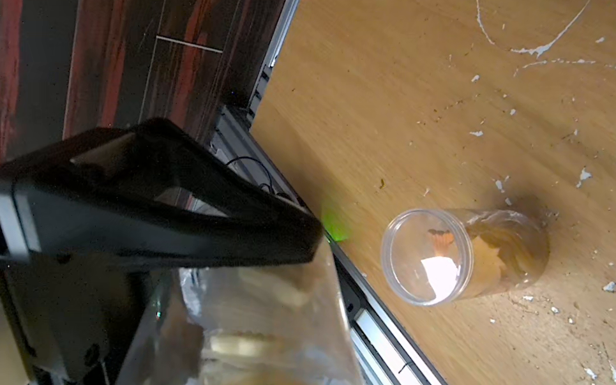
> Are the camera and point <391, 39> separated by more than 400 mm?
yes
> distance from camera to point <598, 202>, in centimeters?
The distance between the lens and point <598, 202> is 36 cm.
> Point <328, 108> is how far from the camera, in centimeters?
From the viewpoint of this photo, point <328, 108> is 56 cm away.
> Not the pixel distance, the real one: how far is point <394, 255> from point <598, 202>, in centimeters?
A string stretched from point <394, 255> to point <598, 202> would measure 15 cm.
